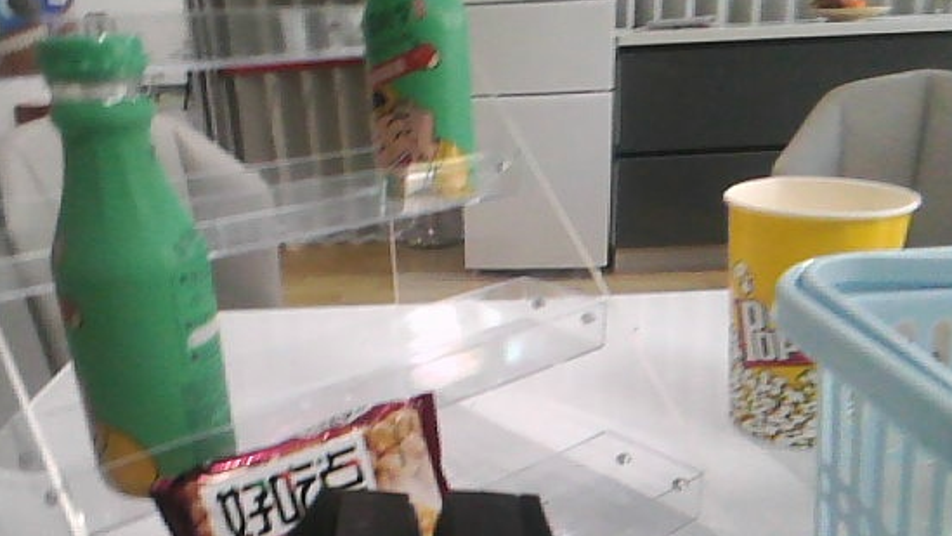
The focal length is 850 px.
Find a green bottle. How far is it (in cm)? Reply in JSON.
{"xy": [129, 257], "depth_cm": 34.8}
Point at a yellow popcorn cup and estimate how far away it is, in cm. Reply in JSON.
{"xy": [788, 219], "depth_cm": 54.6}
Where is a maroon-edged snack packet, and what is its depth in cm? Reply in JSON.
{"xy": [229, 510], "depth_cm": 35.8}
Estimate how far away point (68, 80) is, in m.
0.323
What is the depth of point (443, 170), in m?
0.517
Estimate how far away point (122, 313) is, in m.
0.356
